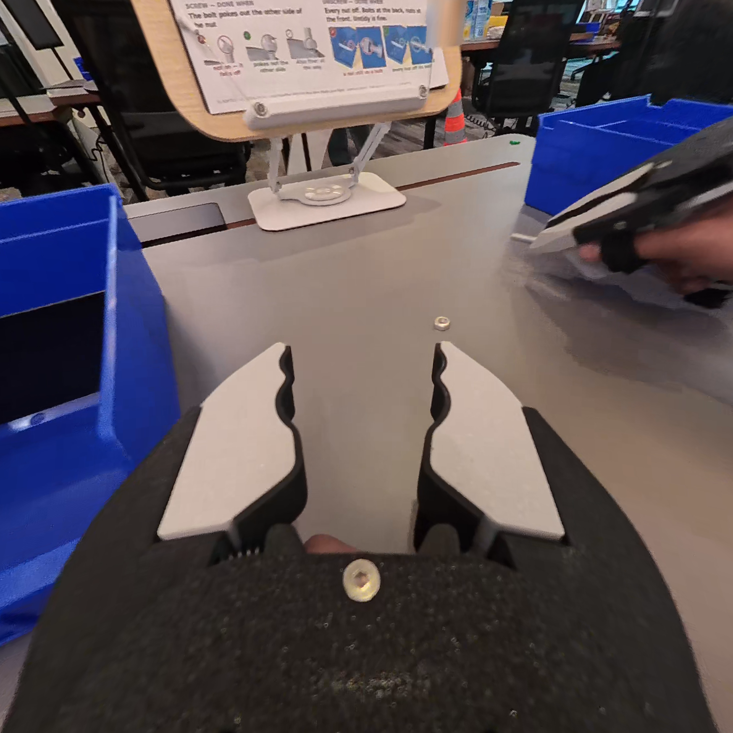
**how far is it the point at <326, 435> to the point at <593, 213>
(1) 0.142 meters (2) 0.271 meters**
2

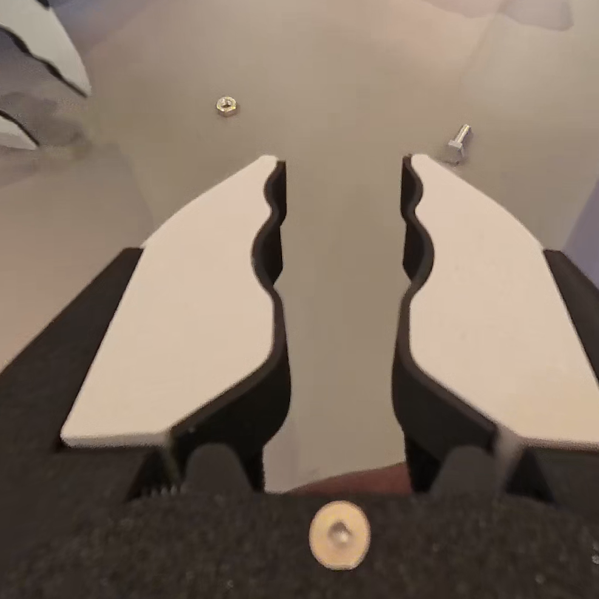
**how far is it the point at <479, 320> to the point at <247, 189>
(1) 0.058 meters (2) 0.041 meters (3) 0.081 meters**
1

